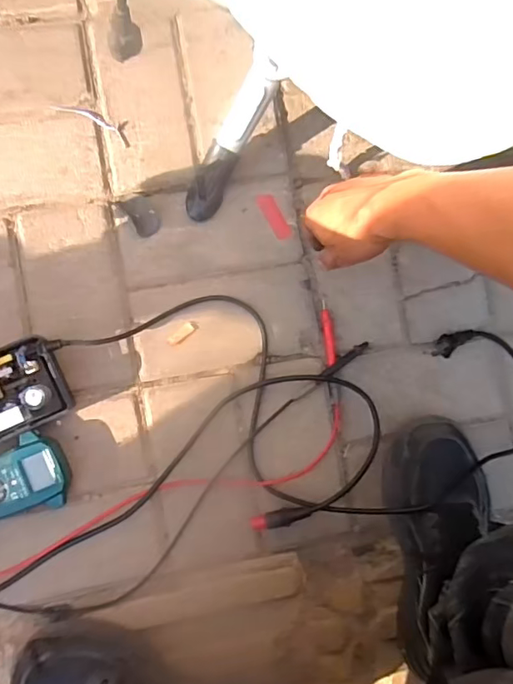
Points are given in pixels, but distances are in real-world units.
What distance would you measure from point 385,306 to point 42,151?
0.402 meters

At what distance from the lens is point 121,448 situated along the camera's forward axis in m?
0.542

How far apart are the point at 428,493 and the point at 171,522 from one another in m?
0.264

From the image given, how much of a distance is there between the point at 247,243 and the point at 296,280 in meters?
0.067

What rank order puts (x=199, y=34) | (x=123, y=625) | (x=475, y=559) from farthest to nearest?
1. (x=199, y=34)
2. (x=123, y=625)
3. (x=475, y=559)

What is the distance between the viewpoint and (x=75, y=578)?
52.8 centimetres

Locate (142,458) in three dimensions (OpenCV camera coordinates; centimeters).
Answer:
(-11.8, 12.0, 54.3)

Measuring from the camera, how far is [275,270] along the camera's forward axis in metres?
0.570

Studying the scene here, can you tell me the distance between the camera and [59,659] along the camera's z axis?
18.88 inches

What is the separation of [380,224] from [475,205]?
0.088 m

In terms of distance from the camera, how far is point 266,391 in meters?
0.553

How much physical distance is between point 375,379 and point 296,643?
29.0 cm

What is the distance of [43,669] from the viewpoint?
481 millimetres

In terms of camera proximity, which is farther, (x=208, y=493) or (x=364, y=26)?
(x=208, y=493)

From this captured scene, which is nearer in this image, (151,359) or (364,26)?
(364,26)

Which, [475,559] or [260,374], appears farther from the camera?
[260,374]

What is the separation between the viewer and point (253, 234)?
0.566 meters

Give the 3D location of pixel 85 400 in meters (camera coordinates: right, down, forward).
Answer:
(-0.175, 0.060, 0.536)

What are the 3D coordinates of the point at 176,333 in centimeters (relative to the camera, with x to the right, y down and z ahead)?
(-8.4, -0.9, 54.7)

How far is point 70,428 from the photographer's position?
0.536 metres

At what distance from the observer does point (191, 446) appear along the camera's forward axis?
0.549 m

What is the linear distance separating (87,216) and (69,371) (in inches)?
6.40

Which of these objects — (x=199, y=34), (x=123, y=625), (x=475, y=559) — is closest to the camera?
(x=475, y=559)
